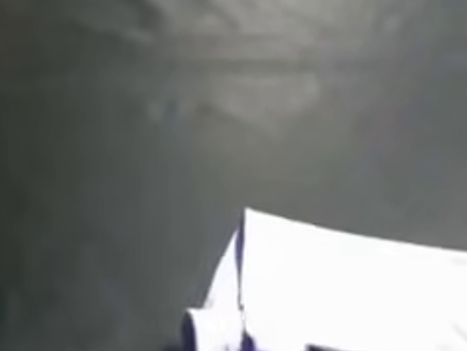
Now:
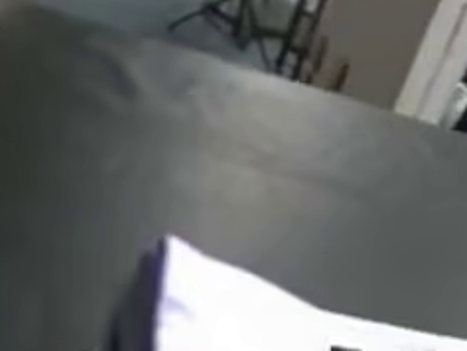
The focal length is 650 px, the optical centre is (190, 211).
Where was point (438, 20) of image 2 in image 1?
out of view
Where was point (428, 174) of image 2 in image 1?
out of view
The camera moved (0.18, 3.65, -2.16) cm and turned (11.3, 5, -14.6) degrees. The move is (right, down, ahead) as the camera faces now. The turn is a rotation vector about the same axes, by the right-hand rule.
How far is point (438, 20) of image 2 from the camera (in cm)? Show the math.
Same point in image 1: out of view, so can't triangulate
Estimated depth ≈ 125.3 cm
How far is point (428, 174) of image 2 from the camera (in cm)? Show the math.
Same point in image 1: out of view, so can't triangulate
Estimated depth ≈ 51.9 cm
